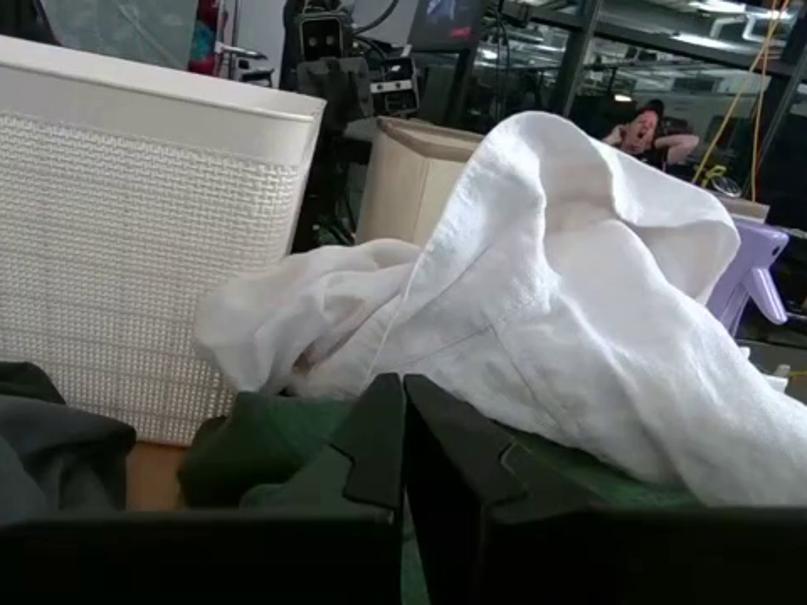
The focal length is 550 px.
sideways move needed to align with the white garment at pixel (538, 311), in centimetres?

right 6.5 centimetres

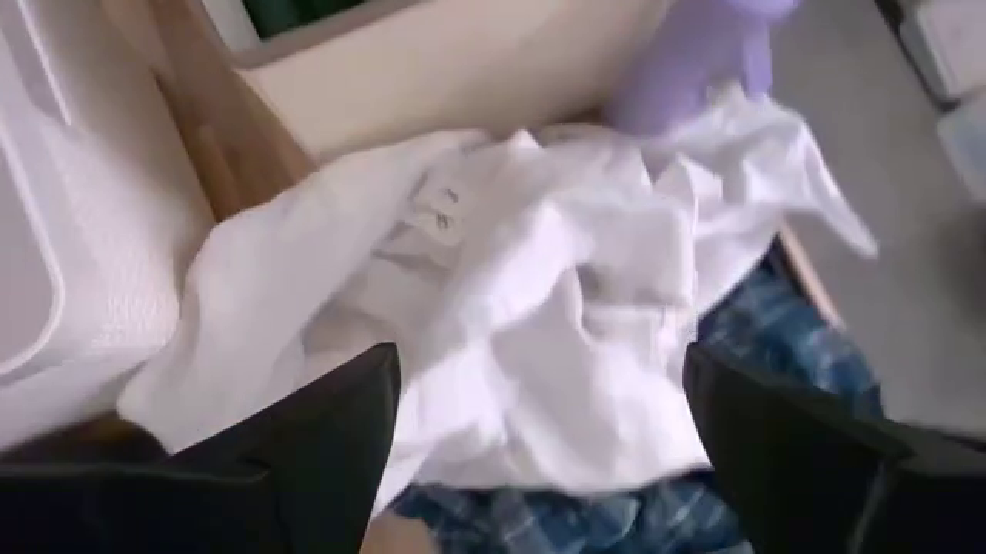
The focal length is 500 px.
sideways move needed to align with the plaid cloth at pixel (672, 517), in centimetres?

right 10.2 centimetres

